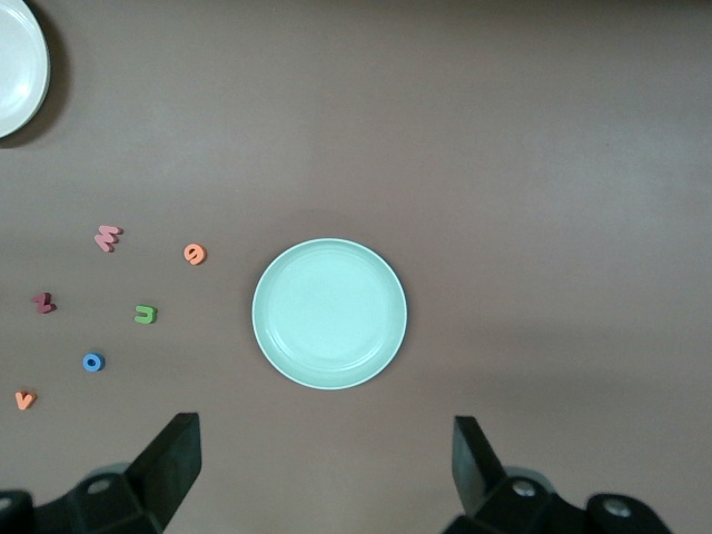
Query: How far is the fingertip position from the green plate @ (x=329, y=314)?
Result: 40.7 cm
